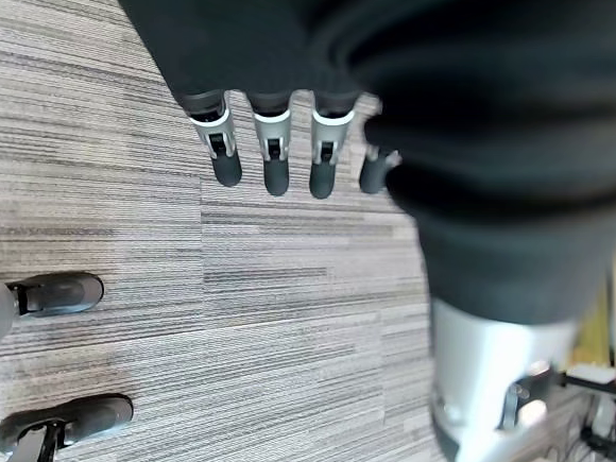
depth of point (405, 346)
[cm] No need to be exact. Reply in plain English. Point (405, 346) has a depth from the camera of 80 centimeters.
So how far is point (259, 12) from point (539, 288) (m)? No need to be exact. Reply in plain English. A string stretched from point (259, 12) to point (539, 288) would measure 0.07 meters.
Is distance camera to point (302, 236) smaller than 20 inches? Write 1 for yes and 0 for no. 0
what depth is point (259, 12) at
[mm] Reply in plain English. Seen from the camera, point (259, 12) lies at a depth of 56 millimeters.
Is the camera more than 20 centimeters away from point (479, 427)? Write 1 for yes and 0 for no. 0
